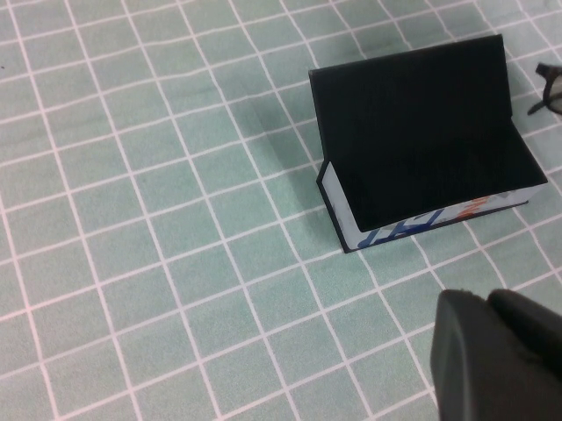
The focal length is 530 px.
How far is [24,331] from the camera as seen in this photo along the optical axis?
1.202 feet

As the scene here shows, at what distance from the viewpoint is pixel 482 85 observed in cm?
41.4

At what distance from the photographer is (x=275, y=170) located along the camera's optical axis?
1.444ft

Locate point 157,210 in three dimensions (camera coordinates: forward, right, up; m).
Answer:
(0.414, -0.094, 0.007)

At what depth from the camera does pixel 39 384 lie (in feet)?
1.16

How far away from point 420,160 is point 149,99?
23.1 centimetres

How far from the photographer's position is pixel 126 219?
16.06 inches

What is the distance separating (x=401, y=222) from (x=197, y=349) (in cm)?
17.5

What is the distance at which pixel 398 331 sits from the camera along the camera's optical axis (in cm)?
39.5

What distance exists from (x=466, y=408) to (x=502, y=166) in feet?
1.25

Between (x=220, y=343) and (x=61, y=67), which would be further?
(x=61, y=67)

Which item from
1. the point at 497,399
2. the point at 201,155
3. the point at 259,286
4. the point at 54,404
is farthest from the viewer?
the point at 201,155

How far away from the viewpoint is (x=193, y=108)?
45.7 centimetres

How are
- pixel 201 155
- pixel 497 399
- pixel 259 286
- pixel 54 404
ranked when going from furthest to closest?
pixel 201 155 > pixel 259 286 > pixel 54 404 > pixel 497 399

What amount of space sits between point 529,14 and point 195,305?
1.473 feet

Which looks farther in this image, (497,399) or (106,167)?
(106,167)

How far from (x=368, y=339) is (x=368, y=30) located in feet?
0.98

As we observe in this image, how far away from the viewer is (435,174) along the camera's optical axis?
0.41m

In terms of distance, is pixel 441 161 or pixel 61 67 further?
pixel 61 67

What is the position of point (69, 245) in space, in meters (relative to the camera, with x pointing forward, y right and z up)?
(0.395, -0.154, -0.020)

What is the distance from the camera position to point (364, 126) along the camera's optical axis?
1.301 ft

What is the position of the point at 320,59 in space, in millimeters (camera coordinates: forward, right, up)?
(494, 40, 148)

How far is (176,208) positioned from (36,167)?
0.11 m
